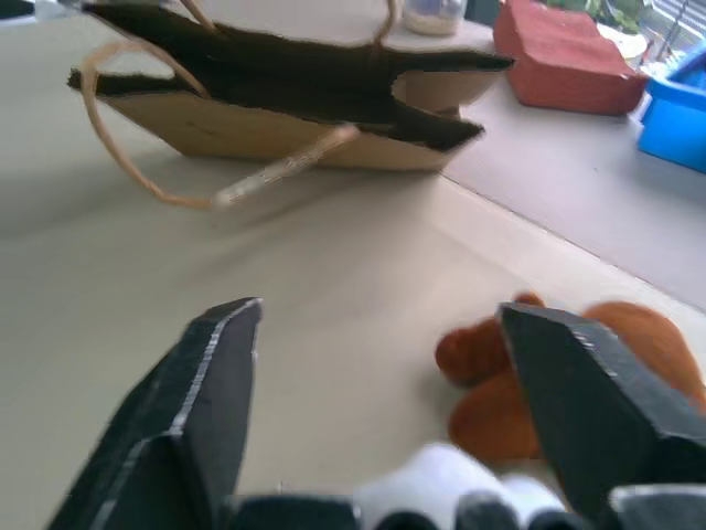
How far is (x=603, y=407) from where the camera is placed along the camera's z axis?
0.067 metres

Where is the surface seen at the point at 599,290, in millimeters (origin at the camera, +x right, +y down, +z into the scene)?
(134, 14, 230)

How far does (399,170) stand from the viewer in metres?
0.313

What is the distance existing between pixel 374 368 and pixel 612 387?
0.132m

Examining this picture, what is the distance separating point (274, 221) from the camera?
25.7cm

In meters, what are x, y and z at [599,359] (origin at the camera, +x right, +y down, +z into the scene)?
(0.040, 0.015, 0.069)

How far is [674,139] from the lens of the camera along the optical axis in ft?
1.128

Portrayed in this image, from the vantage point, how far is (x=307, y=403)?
0.176m

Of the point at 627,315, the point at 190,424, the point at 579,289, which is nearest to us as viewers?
the point at 190,424

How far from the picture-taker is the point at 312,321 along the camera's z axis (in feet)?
0.681

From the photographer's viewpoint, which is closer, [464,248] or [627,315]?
[627,315]

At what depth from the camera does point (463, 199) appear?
0.291 metres

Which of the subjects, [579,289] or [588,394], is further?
[579,289]

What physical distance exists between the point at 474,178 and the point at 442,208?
0.046 m

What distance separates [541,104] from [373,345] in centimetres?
33.3

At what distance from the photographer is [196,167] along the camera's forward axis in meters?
0.290

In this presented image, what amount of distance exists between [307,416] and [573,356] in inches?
4.71

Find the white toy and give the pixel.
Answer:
(452, 476)
